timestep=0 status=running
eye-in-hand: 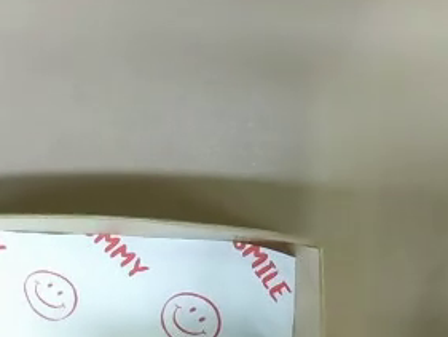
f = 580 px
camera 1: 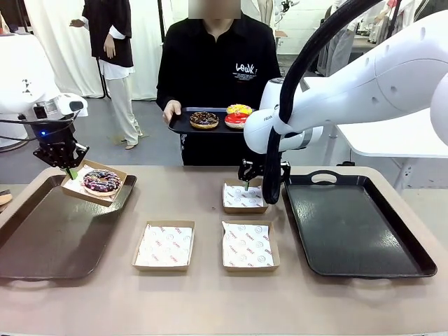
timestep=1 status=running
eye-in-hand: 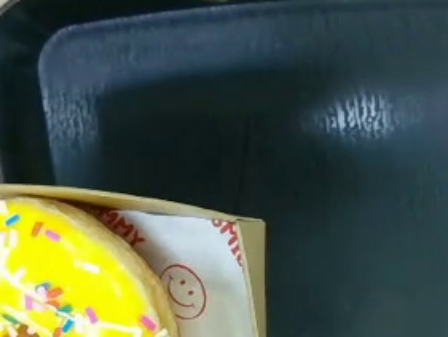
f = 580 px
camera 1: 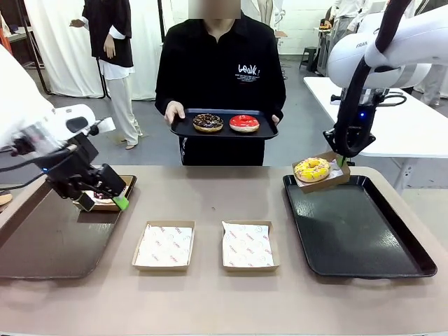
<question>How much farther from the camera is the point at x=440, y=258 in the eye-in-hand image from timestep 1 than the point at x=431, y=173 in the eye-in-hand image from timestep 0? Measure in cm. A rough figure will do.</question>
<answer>14</answer>
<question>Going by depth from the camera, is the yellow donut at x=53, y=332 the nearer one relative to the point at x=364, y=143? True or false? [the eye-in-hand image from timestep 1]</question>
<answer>True.</answer>
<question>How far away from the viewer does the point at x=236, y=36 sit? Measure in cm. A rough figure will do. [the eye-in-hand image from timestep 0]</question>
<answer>15</answer>
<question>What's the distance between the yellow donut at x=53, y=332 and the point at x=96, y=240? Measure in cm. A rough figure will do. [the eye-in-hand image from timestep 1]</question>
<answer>3</answer>
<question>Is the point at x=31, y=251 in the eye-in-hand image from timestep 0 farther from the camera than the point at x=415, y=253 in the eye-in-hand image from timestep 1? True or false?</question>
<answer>False.</answer>
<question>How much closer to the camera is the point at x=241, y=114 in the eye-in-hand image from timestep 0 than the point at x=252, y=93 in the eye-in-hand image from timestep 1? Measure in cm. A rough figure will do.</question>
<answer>12</answer>
